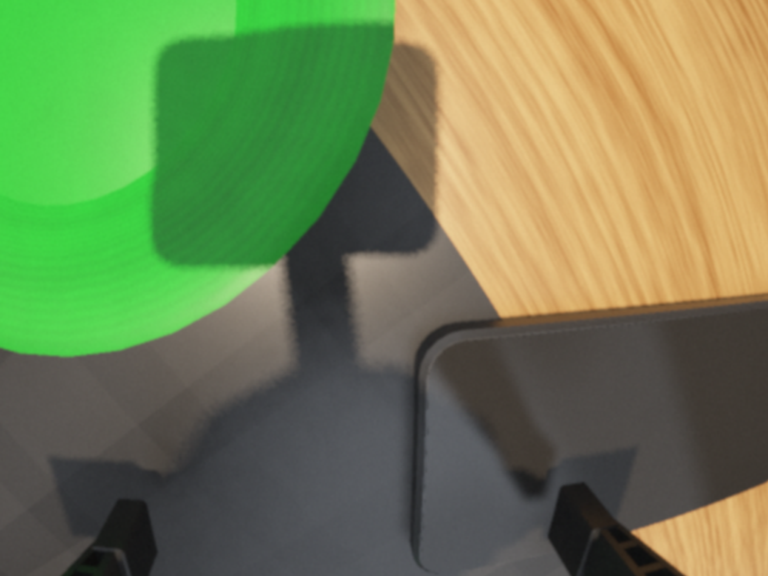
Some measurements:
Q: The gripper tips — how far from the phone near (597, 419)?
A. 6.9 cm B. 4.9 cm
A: A. 6.9 cm
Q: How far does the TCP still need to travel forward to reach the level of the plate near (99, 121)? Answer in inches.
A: 0.3 in
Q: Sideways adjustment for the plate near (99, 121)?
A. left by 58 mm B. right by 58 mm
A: A. left by 58 mm
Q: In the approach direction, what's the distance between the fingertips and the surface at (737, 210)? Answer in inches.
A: 0.7 in
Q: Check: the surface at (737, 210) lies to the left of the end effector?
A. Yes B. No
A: B. No
